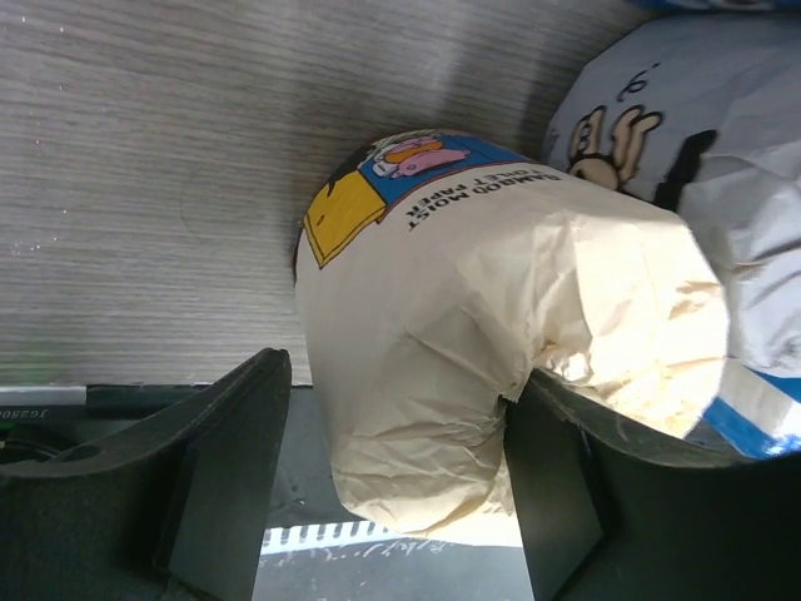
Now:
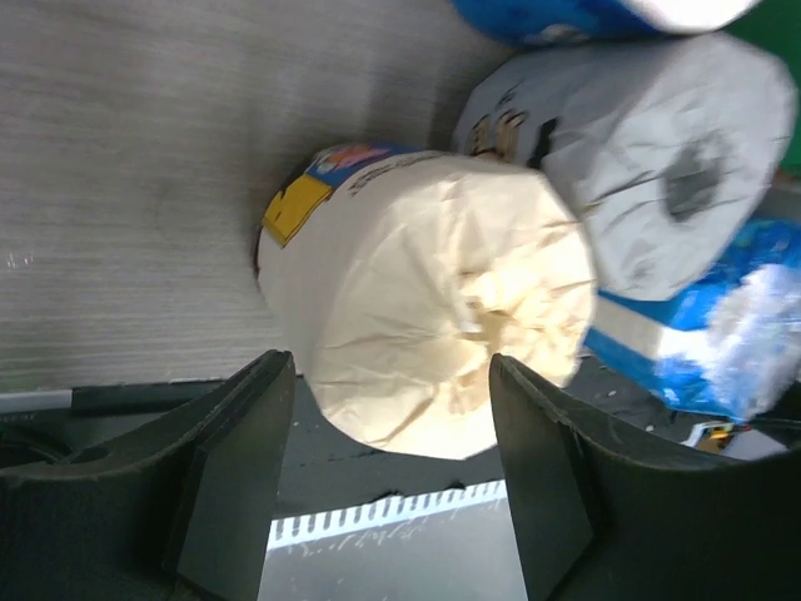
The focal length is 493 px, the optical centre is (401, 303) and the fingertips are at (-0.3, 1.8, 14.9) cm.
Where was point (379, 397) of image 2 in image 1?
[417, 497]
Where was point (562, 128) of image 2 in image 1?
[720, 148]
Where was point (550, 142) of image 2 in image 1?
[698, 165]
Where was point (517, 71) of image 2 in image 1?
[652, 47]
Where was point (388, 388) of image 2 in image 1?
[429, 487]
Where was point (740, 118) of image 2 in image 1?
out of view
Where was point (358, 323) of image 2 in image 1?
[398, 408]
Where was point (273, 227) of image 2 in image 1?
[313, 235]
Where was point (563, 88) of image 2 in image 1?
[725, 83]
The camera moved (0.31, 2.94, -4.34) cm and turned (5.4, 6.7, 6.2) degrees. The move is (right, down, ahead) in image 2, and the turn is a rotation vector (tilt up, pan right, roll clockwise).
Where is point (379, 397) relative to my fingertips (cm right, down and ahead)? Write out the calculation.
In image 1: (417, 497)
Lens distortion: small
Corrected for the turn = (417, 497) rotated by (-5.4, -6.7, -6.2) degrees = (383, 553)
Parallax in y = 553 - 397 = 156 px
Pixels from centre = 553 - 303 = 250 px
Depth = (focal length * move down - pixels from centre * move ahead) / parallax = (493 * 2.94 - 250 * (-4.34)) / 156 = (1449.42 - (-1085)) / 156 = 2534.42 / 156 = 16.2 cm
Right of the camera = (x - centre x) * depth / focal length = (379 - 401) * 16.2 / 493 = -0.7 cm
Down from the camera = (y - centre y) * depth / focal length = (397 - 303) * 16.2 / 493 = 3.1 cm
Offset = (right, down, depth) - fingertips = (-0.7, 3.1, 16.2) - (-0.3, 1.8, 14.9) = (-0.4, 1.3, 1.3) cm
Between the fingers? maybe
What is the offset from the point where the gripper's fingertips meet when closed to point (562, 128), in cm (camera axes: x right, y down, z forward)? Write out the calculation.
In image 1: (720, 148)
Lens distortion: small
Corrected for the turn = (720, 148) rotated by (-5.4, -6.7, -6.2) degrees = (623, 178)
Parallax in x = 623 - 562 = 61 px
Pixels from centre = 623 - 401 = 222 px
Depth = (focal length * move right - pixels from centre * move ahead) / parallax = (493 * 0.31 - 222 * (-4.34)) / 61 = (152.83 - (-963.48)) / 61 = 1116.31 / 61 = 18.3 cm
Right of the camera = (x - centre x) * depth / focal length = (562 - 401) * 18.3 / 493 = 6.0 cm
Down from the camera = (y - centre y) * depth / focal length = (128 - 303) * 18.3 / 493 = -6.5 cm
Offset = (right, down, depth) - fingertips = (6.0, -6.5, 18.3) - (-0.3, 1.8, 14.9) = (6.3, -8.3, 3.4) cm
Between the fingers? no
